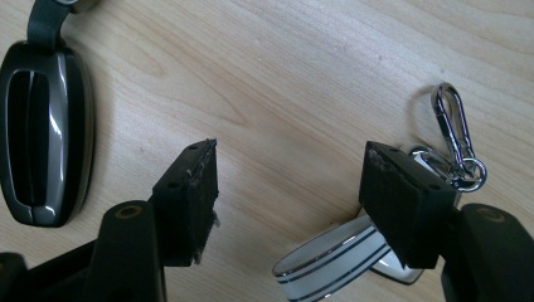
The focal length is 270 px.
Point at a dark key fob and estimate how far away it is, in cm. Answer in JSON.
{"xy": [47, 115], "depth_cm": 12.4}
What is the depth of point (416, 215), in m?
0.070
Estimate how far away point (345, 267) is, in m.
0.109
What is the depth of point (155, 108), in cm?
13.9
